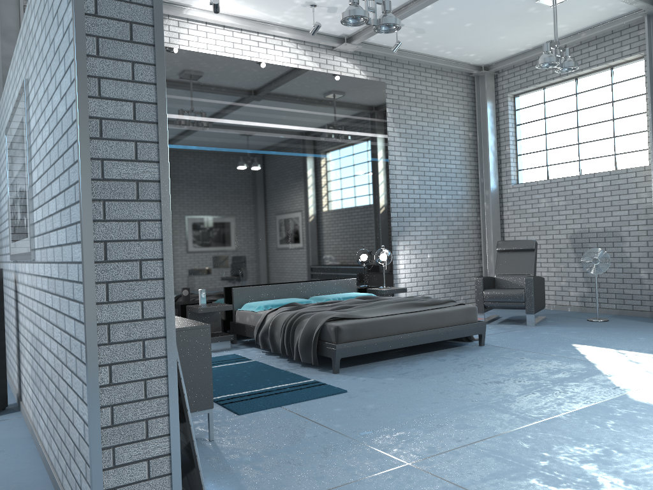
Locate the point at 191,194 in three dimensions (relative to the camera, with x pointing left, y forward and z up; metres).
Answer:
(1.59, 6.67, 0.60)

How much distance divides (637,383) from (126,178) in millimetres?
3946

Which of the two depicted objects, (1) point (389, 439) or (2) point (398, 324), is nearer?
(1) point (389, 439)

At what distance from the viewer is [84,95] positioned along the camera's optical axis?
6.40 ft

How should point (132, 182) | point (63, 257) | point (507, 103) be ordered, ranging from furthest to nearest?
point (507, 103)
point (63, 257)
point (132, 182)

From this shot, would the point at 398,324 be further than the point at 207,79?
No

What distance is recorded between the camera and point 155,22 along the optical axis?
82.4 inches

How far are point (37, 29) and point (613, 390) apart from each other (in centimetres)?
423

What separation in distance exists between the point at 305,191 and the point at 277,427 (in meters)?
4.41

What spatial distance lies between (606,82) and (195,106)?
18.9 ft

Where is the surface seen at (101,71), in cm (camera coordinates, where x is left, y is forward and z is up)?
(79, 199, 61)

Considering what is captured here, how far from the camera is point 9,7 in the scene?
562cm

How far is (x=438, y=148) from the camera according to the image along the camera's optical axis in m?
9.09

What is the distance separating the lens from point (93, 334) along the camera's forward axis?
1946 millimetres

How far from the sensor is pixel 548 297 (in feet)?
28.8

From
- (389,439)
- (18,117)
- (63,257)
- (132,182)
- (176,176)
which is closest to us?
(132,182)

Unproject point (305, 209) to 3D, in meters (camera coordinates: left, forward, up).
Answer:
(0.28, 7.52, 0.47)

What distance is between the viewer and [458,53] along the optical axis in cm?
869

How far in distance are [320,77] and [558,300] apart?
4880mm

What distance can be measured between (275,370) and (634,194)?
5552 millimetres

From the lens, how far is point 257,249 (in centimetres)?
711

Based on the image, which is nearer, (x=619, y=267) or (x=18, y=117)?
(x=18, y=117)

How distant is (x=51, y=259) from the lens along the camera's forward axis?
2623mm
